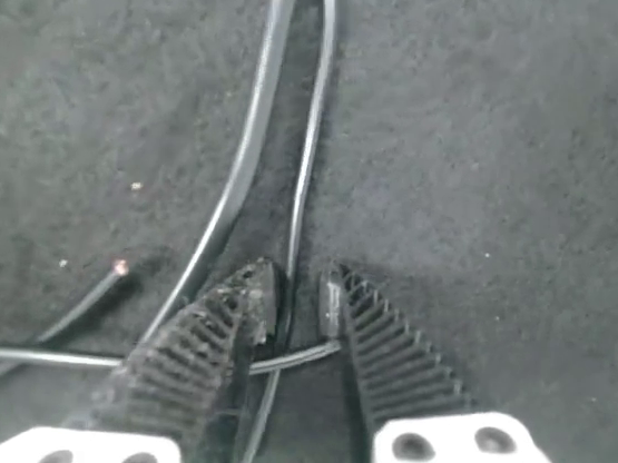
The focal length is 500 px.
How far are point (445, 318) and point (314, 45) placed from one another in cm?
7.1

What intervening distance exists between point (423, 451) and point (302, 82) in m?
0.074

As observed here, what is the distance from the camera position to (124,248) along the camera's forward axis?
0.113 m

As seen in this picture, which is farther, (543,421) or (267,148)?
(543,421)

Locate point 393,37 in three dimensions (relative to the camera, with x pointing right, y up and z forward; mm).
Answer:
(18, 42, 107)

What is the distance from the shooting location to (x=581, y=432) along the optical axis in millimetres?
135

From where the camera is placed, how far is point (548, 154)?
0.379 ft

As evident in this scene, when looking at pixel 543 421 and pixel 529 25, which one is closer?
pixel 529 25

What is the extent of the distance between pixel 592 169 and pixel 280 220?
7.4 centimetres

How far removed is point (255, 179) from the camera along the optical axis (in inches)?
4.40

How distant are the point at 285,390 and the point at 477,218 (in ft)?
0.202

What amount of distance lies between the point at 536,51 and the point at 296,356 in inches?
3.46

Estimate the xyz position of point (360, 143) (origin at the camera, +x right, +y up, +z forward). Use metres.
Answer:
(0.011, 0.020, 0.112)

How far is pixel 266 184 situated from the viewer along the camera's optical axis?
11.2 centimetres

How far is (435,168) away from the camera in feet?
0.375

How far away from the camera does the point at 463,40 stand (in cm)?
10.8

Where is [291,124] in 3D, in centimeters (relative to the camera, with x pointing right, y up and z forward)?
(-0.4, 2.3, 10.9)

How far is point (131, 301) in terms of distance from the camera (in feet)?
0.381

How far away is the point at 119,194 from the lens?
0.362 feet

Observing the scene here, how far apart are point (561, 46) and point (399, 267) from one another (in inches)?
2.40
